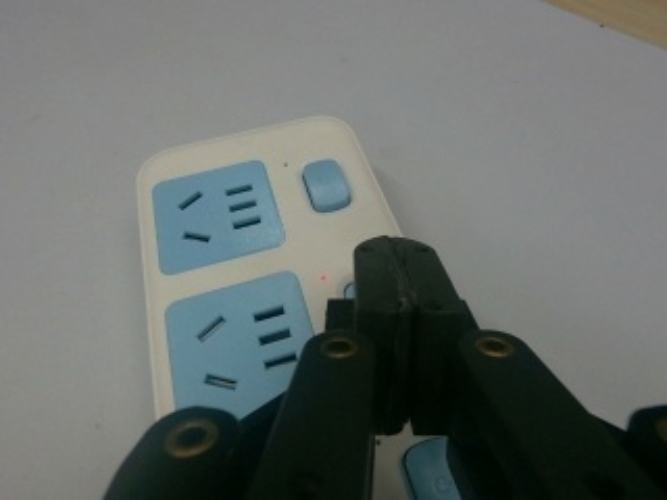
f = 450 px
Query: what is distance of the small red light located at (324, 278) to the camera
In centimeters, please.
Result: Approximately 11.8 centimeters.
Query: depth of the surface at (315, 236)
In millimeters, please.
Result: The depth is 126 millimeters.
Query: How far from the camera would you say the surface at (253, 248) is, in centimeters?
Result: Estimated at 12.4 centimeters.
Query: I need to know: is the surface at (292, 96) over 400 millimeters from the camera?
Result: no
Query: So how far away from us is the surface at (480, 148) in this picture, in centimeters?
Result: Estimated at 18.2 centimeters.
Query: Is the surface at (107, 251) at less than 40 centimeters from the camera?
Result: yes
